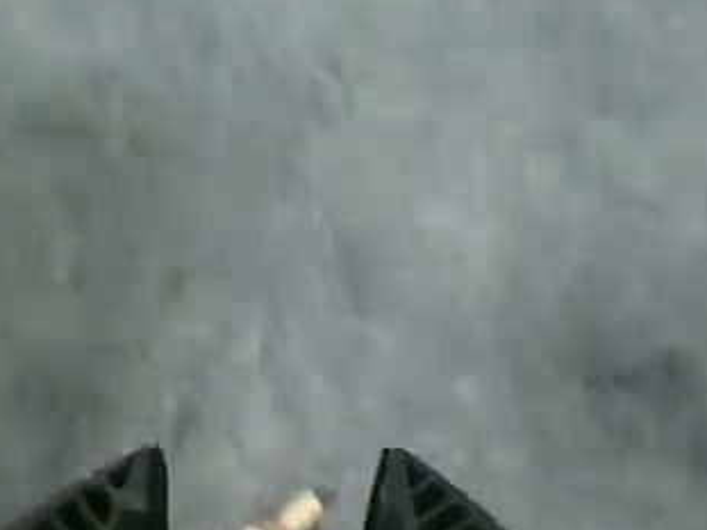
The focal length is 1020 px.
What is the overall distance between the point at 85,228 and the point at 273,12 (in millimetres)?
74

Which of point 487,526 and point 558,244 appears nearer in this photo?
point 487,526

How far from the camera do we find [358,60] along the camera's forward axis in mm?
260

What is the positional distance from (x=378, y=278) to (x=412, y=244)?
0.011 meters

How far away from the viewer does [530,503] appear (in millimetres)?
224

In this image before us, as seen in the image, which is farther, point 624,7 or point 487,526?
point 624,7

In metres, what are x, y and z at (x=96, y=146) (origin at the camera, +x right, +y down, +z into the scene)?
(-0.067, -0.031, 0.263)

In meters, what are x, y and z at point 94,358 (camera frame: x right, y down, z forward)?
(-0.063, 0.023, 0.246)

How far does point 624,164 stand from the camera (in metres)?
0.244

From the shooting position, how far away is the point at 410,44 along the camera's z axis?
0.851 ft

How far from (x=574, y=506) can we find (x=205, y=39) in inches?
5.78

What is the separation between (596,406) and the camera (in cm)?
22.9

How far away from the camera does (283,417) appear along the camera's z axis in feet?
0.775

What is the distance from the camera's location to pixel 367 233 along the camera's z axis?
0.246 metres

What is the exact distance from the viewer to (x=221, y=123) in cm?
26.0

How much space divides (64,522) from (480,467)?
0.129m

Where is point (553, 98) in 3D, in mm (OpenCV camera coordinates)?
(47, -39, 251)

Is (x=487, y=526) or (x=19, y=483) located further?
(x=19, y=483)

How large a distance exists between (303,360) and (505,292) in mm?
49

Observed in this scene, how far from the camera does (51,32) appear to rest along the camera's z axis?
0.903ft

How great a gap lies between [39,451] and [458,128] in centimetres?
12.8
